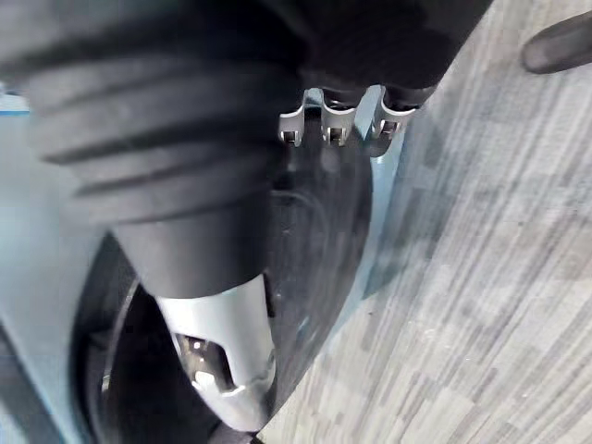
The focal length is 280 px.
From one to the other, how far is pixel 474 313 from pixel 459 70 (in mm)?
507

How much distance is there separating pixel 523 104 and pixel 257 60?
619 mm

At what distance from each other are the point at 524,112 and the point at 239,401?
635 mm

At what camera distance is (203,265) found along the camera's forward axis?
5.7 cm

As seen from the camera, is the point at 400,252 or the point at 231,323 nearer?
the point at 231,323

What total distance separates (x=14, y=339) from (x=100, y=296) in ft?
0.140

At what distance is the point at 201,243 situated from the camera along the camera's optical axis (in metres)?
0.054

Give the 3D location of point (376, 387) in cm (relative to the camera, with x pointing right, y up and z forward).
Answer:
(27.6, -48.5, 87.9)

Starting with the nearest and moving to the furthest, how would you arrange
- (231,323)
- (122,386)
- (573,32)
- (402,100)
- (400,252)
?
1. (231,323)
2. (402,100)
3. (122,386)
4. (573,32)
5. (400,252)

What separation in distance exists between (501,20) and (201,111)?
2.105ft

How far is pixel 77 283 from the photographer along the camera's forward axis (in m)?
0.157

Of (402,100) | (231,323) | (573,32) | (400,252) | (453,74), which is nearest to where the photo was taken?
(231,323)

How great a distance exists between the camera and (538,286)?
0.548 m

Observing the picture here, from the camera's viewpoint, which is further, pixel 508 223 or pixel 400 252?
pixel 400 252

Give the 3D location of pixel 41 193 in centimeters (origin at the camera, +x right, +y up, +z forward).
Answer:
(-12.1, 1.9, 13.6)

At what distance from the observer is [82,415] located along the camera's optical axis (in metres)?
0.169

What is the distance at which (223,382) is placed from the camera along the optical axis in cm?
6.4

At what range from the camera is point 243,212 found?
0.055m

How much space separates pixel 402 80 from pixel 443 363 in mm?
830

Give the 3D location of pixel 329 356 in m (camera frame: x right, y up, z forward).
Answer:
(0.140, -0.424, 0.956)

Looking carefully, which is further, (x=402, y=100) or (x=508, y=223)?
(x=508, y=223)

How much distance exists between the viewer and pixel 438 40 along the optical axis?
0.216 feet

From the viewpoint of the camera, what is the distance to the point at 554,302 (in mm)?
541
